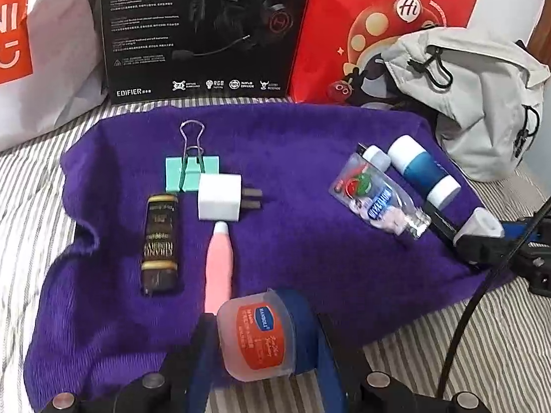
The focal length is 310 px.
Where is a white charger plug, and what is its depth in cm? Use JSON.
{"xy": [219, 196], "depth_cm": 19.7}
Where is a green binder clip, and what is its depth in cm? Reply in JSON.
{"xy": [189, 169], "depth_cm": 22.2}
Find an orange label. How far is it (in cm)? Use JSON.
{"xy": [260, 337], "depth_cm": 10.4}
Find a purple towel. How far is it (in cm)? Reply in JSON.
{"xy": [319, 257], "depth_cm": 21.4}
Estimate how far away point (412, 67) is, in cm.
25.8
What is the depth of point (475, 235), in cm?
17.6
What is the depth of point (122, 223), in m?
0.20
